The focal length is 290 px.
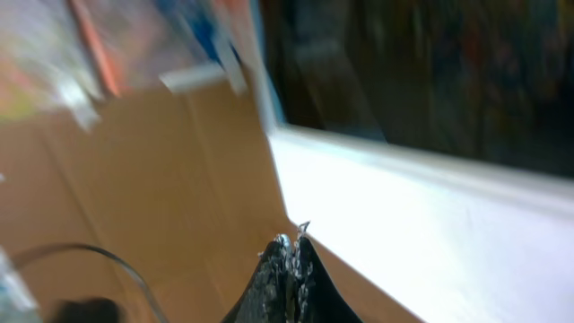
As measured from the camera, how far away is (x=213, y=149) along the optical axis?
3.160 ft

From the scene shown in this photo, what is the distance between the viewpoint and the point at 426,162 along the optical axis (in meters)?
0.516

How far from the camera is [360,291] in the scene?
0.745m

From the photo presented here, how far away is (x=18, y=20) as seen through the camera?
70.0cm

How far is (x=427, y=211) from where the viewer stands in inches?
20.46

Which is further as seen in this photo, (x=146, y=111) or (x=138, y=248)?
(x=138, y=248)

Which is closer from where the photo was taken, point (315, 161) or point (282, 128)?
point (315, 161)

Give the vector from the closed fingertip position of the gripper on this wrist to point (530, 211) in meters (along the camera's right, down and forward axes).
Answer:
(0.318, 0.032, 0.277)

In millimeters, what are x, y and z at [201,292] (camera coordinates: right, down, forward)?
(-250, 402, 873)

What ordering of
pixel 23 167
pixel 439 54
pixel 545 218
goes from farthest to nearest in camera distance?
pixel 439 54 → pixel 23 167 → pixel 545 218

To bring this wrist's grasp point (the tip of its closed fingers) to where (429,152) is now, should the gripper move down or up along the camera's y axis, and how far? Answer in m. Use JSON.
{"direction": "up", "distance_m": 0.047}

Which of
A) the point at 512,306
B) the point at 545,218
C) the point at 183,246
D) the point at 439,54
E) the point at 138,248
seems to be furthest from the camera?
the point at 439,54

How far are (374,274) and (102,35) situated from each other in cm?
96.0

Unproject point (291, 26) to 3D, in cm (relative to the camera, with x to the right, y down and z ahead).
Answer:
(2.4, -41.4, 90.1)

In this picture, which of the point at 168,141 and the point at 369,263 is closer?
the point at 369,263

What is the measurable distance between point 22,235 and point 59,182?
16.6 centimetres

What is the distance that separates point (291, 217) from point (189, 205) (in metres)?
0.385

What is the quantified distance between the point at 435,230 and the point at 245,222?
0.695m

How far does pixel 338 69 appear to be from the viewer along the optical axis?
82.1cm

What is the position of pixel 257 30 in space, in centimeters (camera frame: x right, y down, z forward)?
(-8.8, -42.7, 96.1)

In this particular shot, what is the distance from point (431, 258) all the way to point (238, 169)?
66.0 cm

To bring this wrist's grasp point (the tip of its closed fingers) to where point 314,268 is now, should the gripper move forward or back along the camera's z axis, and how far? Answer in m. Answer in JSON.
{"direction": "back", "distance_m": 0.023}

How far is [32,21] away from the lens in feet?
2.334

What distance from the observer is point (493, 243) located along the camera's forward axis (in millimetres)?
430

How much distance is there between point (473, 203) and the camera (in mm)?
437

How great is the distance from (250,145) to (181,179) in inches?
10.08

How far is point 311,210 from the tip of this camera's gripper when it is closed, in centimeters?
86.3
